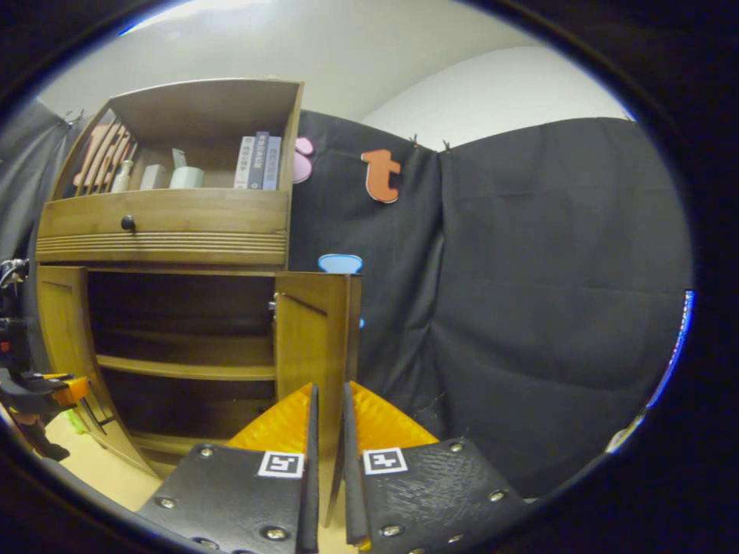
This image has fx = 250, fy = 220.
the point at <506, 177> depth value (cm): 80.1
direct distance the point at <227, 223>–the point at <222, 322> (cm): 42.9
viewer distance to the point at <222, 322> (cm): 61.4
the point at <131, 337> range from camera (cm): 41.8
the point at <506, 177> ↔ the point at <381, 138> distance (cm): 60.8
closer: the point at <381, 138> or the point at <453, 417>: point at <453, 417>
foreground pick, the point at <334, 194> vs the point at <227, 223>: point at <227, 223>
